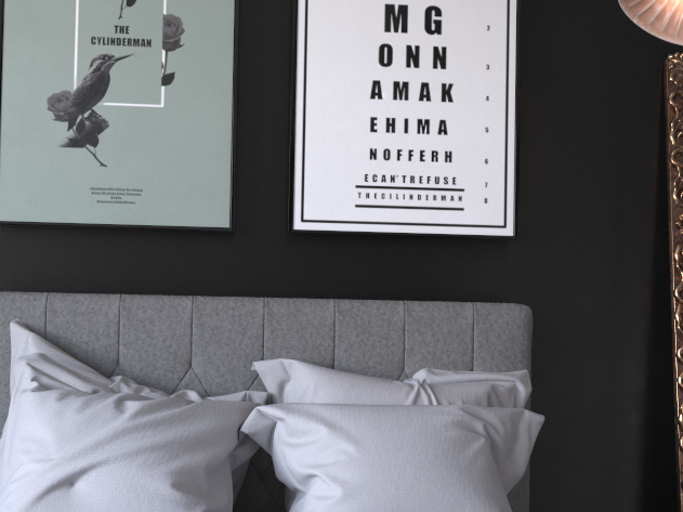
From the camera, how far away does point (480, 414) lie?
2.75 m

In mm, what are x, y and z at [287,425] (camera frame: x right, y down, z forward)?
(-152, 478, 2674)

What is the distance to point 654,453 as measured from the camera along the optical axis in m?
3.38

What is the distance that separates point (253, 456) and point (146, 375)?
43cm

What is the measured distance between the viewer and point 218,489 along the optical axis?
8.45ft

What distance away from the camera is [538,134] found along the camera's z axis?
11.2 ft

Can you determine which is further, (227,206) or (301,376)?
(227,206)

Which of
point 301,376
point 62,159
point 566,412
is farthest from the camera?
point 566,412

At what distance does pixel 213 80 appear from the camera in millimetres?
3228

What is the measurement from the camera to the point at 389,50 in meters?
3.31

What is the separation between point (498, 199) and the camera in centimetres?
332

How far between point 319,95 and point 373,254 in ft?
1.87

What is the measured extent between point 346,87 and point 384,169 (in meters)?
0.31

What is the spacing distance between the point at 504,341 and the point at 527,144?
72 centimetres

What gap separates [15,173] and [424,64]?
142 centimetres

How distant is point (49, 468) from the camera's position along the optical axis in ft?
7.89

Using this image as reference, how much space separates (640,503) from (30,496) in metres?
2.10

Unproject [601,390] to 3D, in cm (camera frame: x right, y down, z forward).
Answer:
(91, 47, 337)

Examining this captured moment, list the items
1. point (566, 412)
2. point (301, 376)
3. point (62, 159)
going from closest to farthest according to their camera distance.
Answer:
point (301, 376) < point (62, 159) < point (566, 412)

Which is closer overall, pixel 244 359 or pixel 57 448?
pixel 57 448

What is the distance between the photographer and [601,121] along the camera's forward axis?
11.3 ft

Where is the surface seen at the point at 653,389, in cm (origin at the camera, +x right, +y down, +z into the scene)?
(109, 47, 340)

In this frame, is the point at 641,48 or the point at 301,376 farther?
the point at 641,48
